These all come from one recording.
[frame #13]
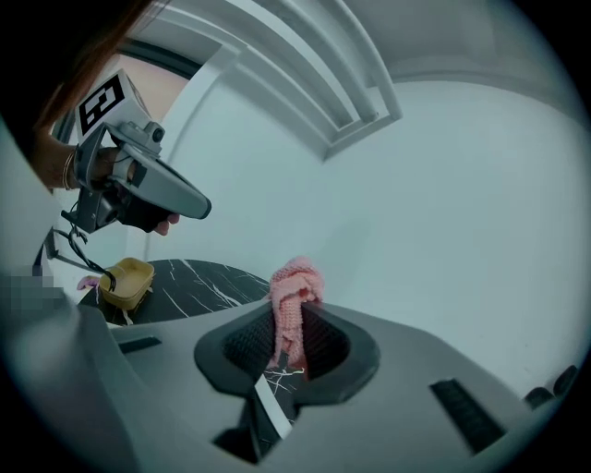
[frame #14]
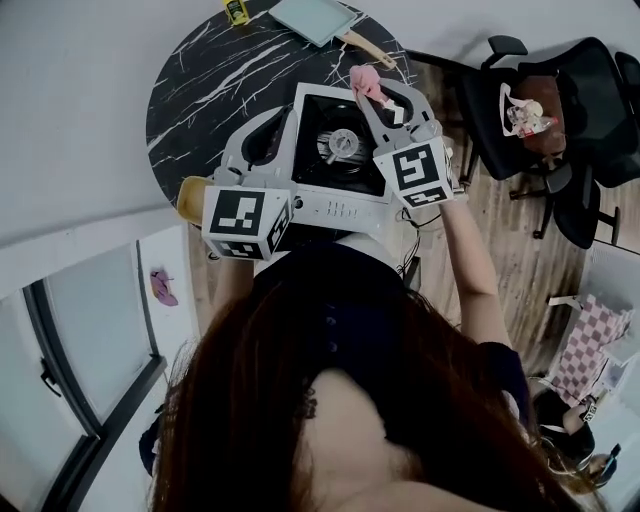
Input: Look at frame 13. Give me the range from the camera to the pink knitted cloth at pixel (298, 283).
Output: ~7.5 cm
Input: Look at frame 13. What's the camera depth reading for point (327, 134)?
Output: ~102.8 cm
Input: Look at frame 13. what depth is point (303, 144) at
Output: ~95.2 cm
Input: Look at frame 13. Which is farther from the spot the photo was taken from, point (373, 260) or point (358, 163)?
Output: point (358, 163)
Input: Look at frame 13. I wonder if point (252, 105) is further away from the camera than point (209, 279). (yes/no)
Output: yes
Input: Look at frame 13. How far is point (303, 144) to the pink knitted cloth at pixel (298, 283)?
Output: ~112.2 cm
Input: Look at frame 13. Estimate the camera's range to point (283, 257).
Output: ~112.2 cm
